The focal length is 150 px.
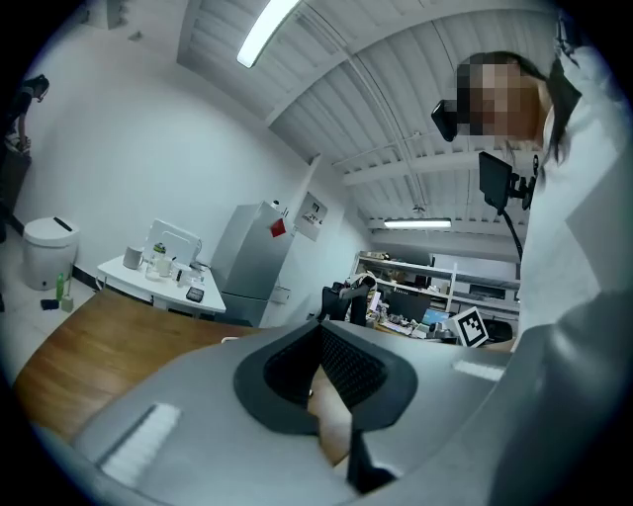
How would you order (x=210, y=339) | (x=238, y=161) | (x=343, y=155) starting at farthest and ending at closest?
(x=343, y=155), (x=238, y=161), (x=210, y=339)

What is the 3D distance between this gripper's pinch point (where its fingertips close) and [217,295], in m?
0.879

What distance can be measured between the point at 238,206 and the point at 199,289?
3.770 ft

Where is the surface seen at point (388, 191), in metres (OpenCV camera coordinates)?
(1.314, -1.115, 2.540)

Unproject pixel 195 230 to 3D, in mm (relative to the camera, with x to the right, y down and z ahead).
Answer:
(-1312, -212, 1327)

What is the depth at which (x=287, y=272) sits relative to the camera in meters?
1.957

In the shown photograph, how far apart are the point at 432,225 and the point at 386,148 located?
4.712 feet

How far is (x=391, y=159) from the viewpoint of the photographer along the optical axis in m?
1.862

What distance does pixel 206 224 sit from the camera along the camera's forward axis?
1.400 metres

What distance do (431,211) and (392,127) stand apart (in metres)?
2.037

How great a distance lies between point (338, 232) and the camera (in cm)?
295.8

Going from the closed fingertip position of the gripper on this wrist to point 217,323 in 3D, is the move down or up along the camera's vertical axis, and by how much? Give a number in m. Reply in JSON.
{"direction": "down", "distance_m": 0.250}

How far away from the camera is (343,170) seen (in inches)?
98.53

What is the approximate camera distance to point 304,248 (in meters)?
2.124

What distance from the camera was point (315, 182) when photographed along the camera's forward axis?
2.164 meters

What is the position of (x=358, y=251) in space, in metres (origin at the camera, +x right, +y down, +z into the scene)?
(0.984, 0.024, 3.550)

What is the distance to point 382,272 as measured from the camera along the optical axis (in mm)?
3569

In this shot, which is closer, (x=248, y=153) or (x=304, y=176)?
(x=248, y=153)

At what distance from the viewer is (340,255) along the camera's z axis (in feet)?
10.009

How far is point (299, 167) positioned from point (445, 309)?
3327 millimetres

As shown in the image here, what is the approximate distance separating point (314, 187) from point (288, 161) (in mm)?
559

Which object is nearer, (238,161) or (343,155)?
(238,161)

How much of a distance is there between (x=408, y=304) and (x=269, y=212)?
7.599ft

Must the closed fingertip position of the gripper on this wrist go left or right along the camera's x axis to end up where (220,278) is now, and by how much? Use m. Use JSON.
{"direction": "left", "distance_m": 0.859}

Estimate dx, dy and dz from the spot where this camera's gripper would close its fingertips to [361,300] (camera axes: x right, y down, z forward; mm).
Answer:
(405, 427, 1237)

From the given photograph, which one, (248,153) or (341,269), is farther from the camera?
(341,269)

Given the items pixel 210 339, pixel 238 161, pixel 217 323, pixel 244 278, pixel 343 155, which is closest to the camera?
pixel 210 339
